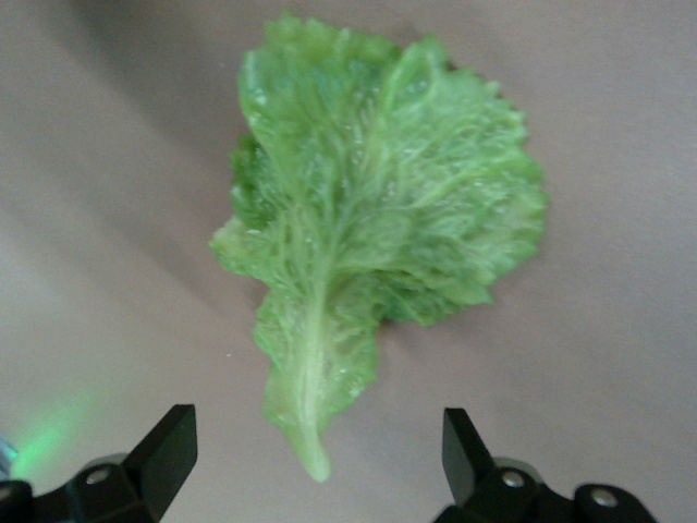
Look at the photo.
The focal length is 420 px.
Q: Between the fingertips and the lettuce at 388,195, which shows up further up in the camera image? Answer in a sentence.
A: The lettuce at 388,195 is further up in the camera image.
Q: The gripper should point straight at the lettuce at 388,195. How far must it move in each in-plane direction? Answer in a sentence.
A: In its own frame, the gripper should go toward the lettuce at 388,195 by 2.3 cm right and 8.5 cm up.
